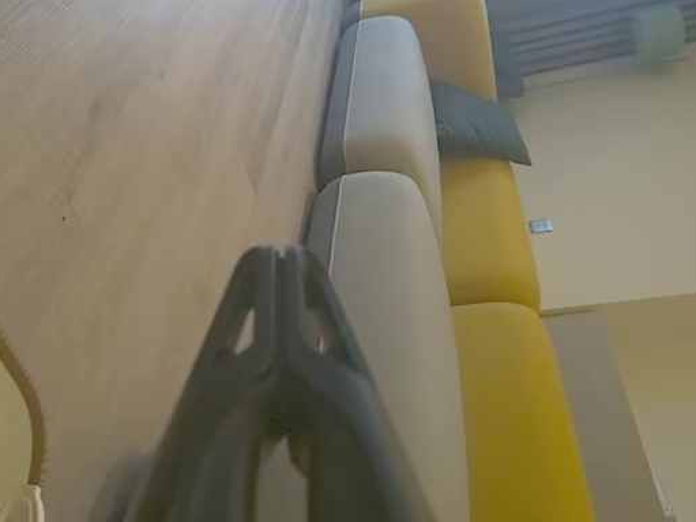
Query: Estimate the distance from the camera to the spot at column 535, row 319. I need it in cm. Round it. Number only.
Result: 228
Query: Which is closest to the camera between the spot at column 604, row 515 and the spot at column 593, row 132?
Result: spot at column 604, row 515
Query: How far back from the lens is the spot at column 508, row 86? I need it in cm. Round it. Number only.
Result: 384
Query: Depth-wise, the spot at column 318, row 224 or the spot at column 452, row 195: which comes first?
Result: spot at column 318, row 224
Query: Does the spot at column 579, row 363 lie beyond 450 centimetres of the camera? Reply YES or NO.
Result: NO.
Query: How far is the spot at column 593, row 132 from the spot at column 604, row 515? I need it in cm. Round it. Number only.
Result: 226
